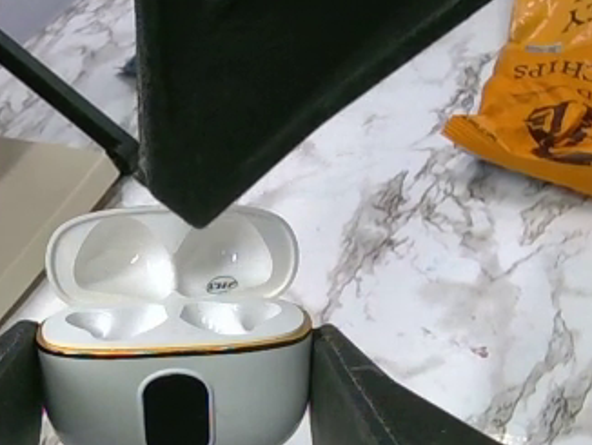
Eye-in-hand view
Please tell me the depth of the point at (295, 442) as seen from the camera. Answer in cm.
roughly 37 cm

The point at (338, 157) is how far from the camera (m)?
roughly 0.52 m

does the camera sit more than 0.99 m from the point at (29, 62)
no

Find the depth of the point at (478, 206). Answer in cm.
roughly 46 cm

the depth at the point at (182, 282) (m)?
roughly 0.15 m

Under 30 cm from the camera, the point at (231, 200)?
yes

